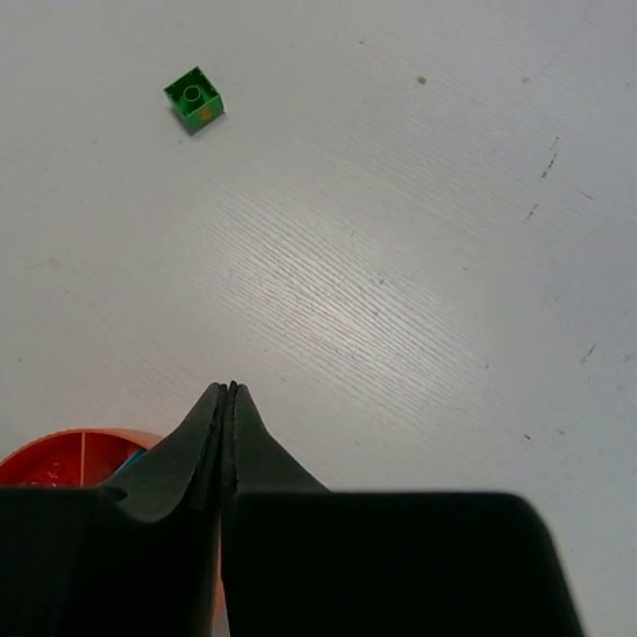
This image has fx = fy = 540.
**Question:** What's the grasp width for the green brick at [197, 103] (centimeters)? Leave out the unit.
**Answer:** 3.5

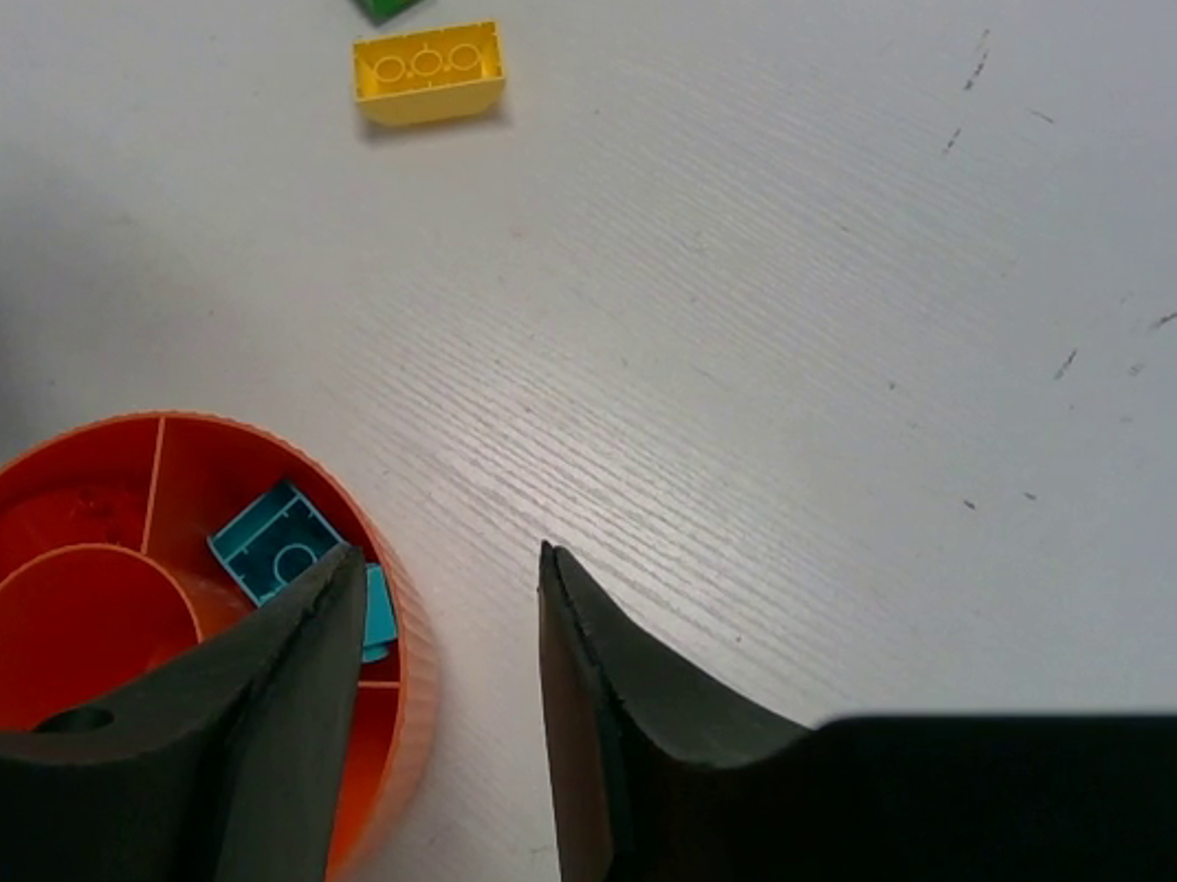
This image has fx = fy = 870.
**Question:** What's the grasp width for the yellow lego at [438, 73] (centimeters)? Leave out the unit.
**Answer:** 3.8

